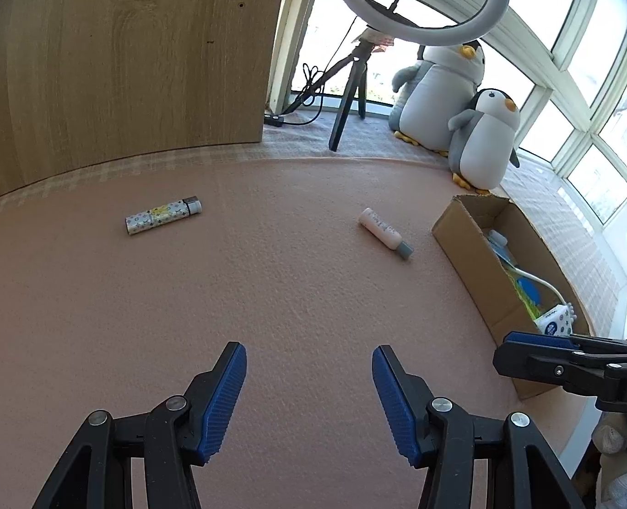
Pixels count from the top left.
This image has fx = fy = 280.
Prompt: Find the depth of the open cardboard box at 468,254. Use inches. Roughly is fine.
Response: 12 inches

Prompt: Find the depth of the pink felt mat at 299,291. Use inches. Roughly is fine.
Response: 10 inches

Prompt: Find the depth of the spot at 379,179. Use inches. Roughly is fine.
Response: 16 inches

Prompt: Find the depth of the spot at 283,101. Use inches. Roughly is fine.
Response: 18 inches

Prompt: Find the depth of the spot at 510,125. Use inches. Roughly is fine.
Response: 15 inches

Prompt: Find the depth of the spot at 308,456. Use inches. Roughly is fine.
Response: 6 inches

